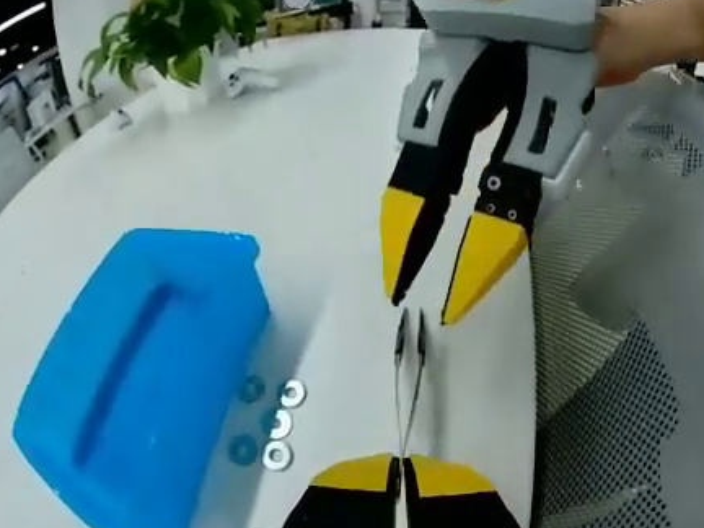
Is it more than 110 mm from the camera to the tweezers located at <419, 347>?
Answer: Yes.
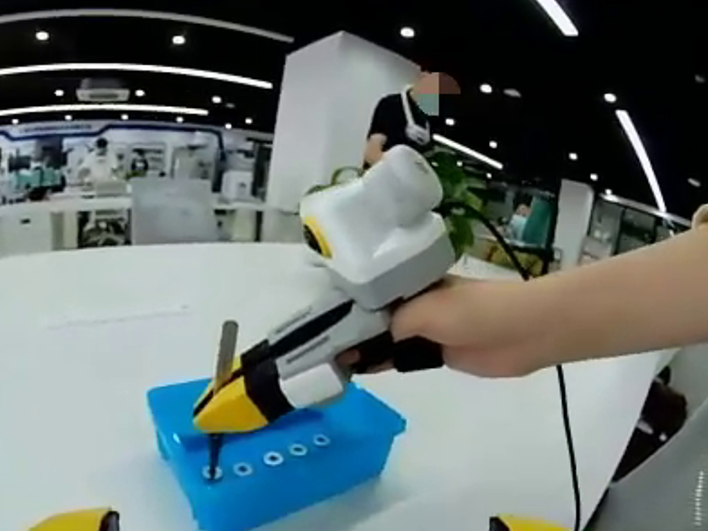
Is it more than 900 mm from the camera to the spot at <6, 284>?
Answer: No.
